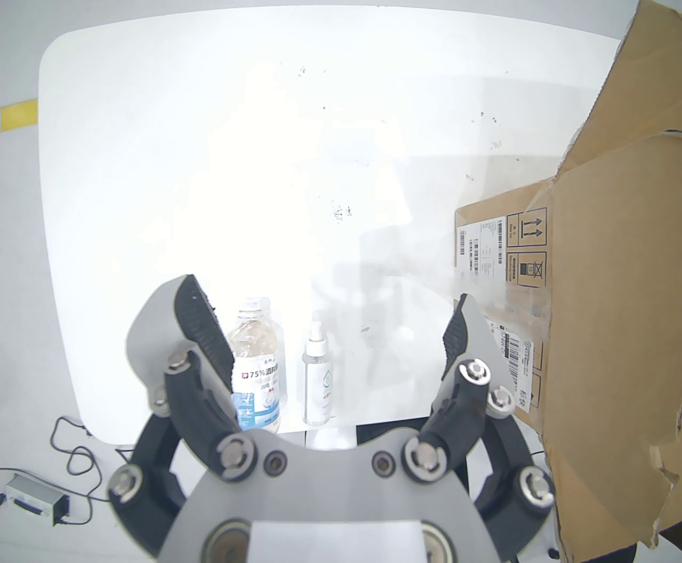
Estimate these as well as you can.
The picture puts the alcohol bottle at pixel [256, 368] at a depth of 0.302 m.
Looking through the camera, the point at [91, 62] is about 0.299 m away.
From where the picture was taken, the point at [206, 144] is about 0.324 m away.
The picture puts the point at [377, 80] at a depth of 0.330 m.
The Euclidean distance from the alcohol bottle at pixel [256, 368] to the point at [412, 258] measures 0.254 m.
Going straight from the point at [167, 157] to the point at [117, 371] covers 0.307 m.
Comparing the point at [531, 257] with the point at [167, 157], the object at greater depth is the point at [167, 157].
